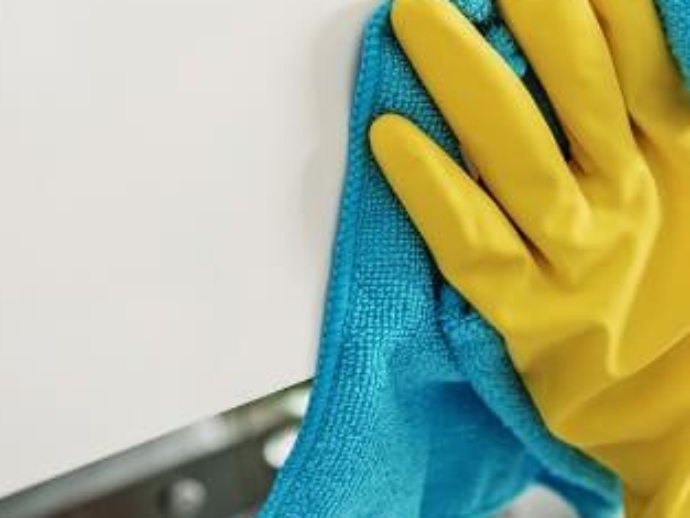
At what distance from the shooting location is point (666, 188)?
37 cm

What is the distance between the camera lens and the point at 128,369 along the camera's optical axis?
0.30 meters

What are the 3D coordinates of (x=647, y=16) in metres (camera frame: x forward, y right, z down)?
(0.33, 0.10, -0.08)

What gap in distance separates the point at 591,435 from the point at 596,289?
0.25ft

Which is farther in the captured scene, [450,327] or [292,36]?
[450,327]

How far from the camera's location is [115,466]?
75 cm

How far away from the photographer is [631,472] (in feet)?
1.38

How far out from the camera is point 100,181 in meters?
0.28

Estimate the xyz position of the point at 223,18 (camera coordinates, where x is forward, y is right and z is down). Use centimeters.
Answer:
(28, -3, -6)

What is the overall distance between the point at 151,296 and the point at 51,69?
64 millimetres

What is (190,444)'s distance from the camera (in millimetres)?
776

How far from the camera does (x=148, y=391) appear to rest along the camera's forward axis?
30 cm

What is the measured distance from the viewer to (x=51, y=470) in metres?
0.30

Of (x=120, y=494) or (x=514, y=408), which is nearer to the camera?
(x=514, y=408)

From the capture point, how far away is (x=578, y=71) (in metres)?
0.33

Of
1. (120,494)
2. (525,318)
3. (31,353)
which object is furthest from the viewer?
(120,494)

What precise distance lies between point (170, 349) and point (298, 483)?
81mm

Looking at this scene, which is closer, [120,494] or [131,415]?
[131,415]

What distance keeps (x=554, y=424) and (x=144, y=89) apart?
0.20 metres

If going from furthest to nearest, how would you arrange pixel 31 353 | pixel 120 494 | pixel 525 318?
pixel 120 494, pixel 525 318, pixel 31 353

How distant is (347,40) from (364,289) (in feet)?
0.25

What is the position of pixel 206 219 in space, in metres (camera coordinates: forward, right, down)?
(0.29, -0.04, -0.01)

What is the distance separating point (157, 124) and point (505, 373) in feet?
0.54
